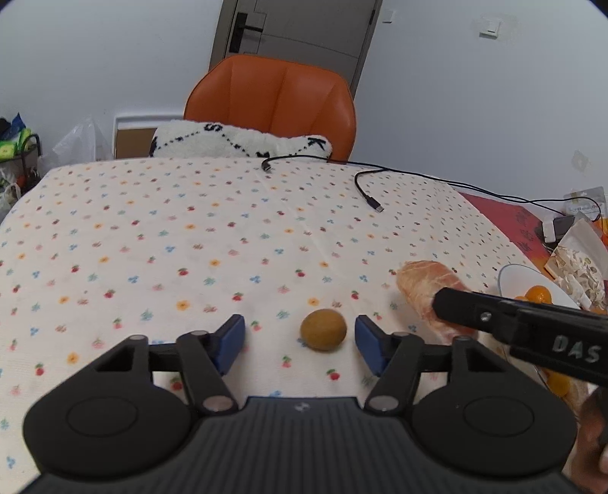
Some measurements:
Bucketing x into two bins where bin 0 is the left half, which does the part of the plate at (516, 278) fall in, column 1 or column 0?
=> column 1
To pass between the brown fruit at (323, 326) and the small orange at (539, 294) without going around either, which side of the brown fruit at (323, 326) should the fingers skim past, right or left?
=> right
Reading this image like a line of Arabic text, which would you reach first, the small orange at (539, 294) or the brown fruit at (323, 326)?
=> the small orange
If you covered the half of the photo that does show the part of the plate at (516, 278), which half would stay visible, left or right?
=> left
